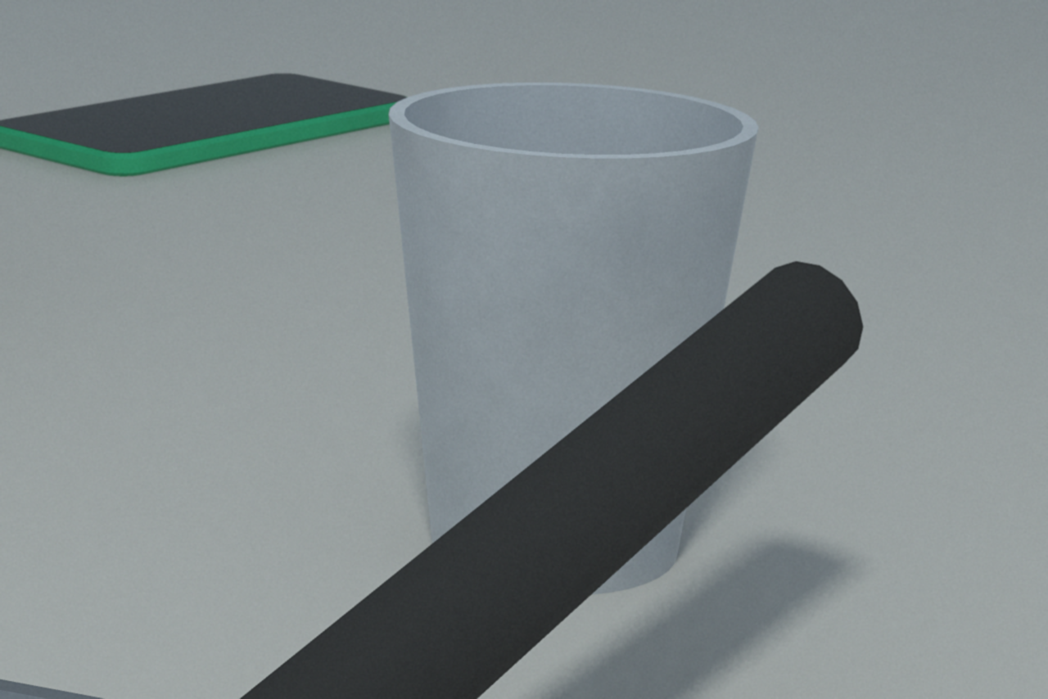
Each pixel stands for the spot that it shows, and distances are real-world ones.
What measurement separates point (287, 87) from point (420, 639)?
61.0 cm

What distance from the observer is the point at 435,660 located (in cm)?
33.4

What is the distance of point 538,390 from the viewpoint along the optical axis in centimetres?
45.7

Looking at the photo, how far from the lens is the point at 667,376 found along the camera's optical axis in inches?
15.63

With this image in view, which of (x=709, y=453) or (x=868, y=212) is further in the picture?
(x=868, y=212)

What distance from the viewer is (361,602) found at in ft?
1.125

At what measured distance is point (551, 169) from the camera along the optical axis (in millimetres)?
439

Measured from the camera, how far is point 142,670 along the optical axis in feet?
1.425

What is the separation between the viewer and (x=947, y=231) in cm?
77.5

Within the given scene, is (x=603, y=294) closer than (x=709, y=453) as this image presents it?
No

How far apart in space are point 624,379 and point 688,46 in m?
0.655

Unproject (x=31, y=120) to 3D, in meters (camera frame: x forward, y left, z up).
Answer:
(0.847, 0.175, 0.081)

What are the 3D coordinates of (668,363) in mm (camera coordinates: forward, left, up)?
(402, -24, -2)

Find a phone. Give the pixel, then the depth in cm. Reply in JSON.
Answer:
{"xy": [196, 124], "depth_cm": 85.2}

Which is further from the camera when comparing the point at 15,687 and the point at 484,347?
the point at 484,347

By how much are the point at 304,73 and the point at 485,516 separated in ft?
2.159

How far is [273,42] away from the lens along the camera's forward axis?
1063 mm
